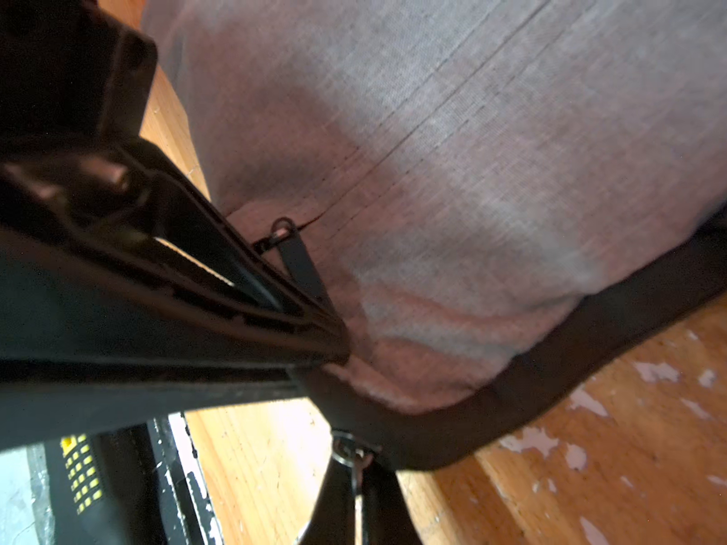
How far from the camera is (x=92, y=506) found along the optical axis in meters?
0.16

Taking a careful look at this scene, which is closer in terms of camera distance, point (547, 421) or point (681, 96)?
point (681, 96)

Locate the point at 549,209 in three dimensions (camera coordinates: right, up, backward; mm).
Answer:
(50, 16, -81)

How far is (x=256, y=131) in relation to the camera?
0.374 ft

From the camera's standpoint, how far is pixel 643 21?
0.240 feet

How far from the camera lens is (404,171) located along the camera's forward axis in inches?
3.73

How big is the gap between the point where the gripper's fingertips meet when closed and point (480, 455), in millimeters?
47

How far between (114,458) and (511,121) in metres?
0.24

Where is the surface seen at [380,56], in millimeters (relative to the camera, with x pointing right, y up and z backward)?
(5, 63, -95)

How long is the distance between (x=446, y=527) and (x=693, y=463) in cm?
7.8

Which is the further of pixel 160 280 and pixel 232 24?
pixel 232 24

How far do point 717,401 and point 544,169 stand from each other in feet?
0.28

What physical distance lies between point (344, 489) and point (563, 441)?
80mm

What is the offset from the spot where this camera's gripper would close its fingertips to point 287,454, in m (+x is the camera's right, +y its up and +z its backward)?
(-0.035, -0.028, -0.045)

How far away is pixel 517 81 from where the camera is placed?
0.266ft

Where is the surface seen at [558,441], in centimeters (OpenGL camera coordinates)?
(6.6, -5.3, -10.4)

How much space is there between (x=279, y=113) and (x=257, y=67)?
0.02m

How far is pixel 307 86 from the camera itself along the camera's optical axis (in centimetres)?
10.4

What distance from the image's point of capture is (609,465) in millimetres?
98

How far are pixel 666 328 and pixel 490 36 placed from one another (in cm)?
9.7

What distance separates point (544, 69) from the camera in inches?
3.12

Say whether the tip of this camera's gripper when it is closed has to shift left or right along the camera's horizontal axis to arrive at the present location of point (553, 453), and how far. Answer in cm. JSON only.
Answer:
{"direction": "right", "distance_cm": 6.4}

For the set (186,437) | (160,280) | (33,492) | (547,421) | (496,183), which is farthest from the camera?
(33,492)

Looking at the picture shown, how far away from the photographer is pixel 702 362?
0.09 metres

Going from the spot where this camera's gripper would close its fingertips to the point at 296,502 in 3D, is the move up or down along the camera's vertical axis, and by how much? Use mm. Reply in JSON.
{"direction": "down", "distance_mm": 45}

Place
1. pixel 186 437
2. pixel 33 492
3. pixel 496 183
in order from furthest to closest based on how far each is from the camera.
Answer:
pixel 33 492, pixel 186 437, pixel 496 183

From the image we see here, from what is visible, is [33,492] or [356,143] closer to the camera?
[356,143]
